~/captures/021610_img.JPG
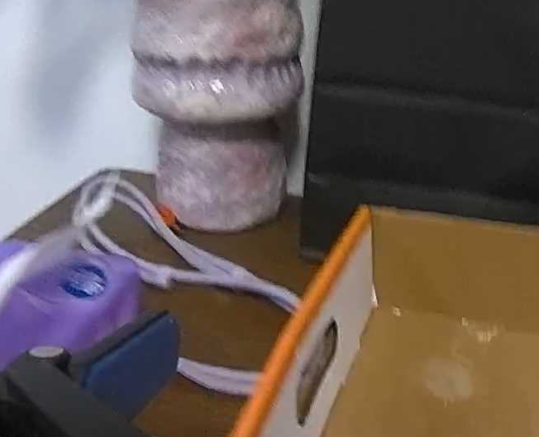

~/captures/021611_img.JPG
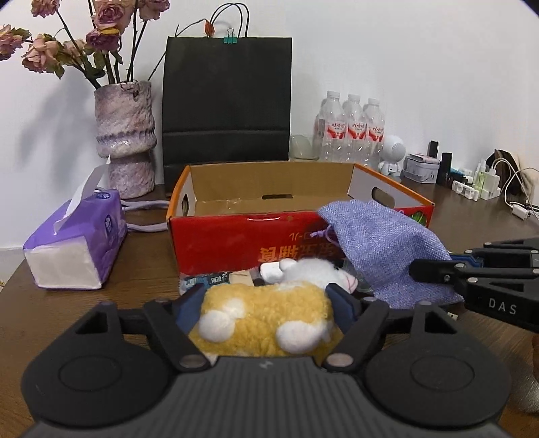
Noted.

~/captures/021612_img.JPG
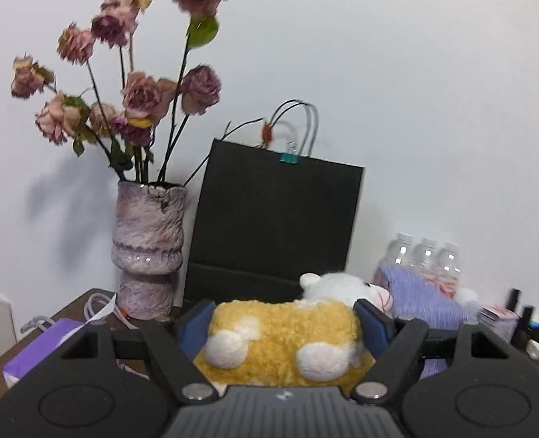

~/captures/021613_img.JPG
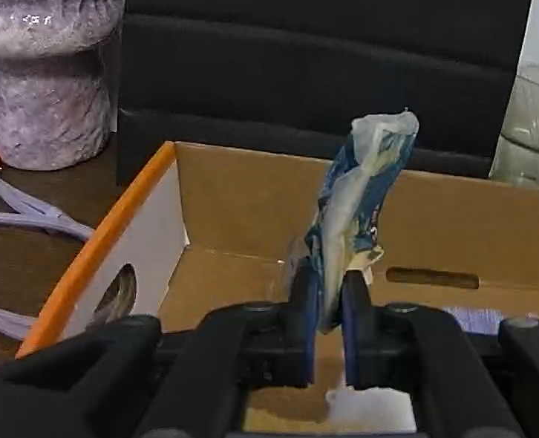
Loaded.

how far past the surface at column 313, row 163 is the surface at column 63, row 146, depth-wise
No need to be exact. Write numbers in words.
Ninety-nine millimetres
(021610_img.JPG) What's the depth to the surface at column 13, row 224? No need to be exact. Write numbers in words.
Seven hundred forty-two millimetres
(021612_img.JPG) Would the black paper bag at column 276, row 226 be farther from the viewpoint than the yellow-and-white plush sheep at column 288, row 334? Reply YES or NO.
YES
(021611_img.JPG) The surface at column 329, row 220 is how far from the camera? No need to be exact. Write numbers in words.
Two hundred twenty millimetres
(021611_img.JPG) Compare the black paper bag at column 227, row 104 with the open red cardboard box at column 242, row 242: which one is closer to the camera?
The open red cardboard box
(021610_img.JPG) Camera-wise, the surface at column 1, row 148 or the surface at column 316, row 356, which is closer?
The surface at column 316, row 356
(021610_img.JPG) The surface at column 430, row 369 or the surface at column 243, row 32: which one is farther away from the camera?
The surface at column 243, row 32
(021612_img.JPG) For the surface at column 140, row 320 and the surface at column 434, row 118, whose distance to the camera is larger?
The surface at column 434, row 118
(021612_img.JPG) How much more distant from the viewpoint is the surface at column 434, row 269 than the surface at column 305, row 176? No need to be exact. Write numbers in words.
Eighty-three millimetres
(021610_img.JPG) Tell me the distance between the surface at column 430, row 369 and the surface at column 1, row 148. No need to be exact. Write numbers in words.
Five hundred seventy-four millimetres
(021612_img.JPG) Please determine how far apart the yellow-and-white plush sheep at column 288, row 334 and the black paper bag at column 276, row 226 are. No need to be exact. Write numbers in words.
Three hundred fifty-six millimetres
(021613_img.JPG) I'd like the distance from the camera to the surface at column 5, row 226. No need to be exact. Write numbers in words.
Three hundred forty-three millimetres
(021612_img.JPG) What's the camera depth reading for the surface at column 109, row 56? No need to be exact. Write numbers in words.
Five hundred thirty-eight millimetres
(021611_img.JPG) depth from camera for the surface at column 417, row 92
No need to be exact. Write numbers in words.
Six hundred thirty millimetres
